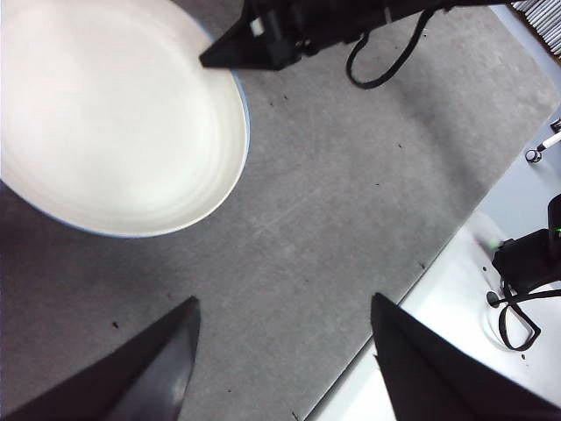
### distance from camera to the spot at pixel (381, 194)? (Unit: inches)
18.6in.

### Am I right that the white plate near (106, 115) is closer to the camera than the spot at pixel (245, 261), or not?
Yes.

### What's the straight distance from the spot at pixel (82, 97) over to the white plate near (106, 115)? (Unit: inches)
0.7in.

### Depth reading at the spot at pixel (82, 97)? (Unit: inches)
10.8in.

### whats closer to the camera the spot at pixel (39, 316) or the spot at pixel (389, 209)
The spot at pixel (39, 316).

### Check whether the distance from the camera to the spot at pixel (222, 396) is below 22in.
Yes.

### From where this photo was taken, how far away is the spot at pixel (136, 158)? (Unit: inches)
11.3in.

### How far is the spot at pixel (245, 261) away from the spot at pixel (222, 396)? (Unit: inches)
4.4in.

